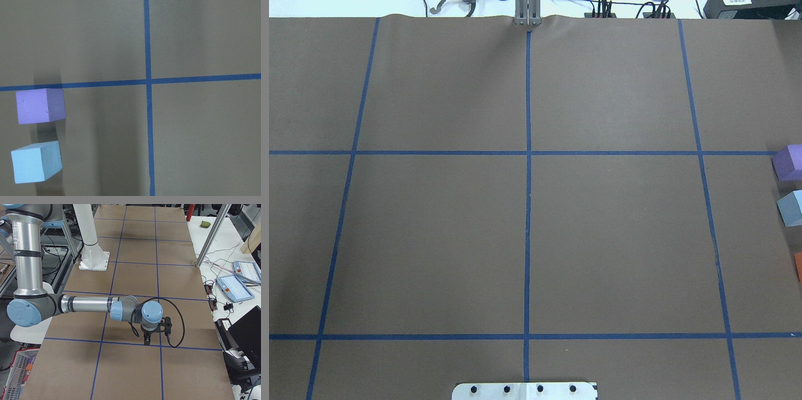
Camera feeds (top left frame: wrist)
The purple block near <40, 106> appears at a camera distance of 33.5 cm.
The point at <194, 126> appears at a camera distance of 35.6 cm.
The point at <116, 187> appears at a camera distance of 37.8 cm.
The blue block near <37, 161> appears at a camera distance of 33.3 cm.
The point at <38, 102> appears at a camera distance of 33.6 cm.
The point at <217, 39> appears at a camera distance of 34.9 cm.
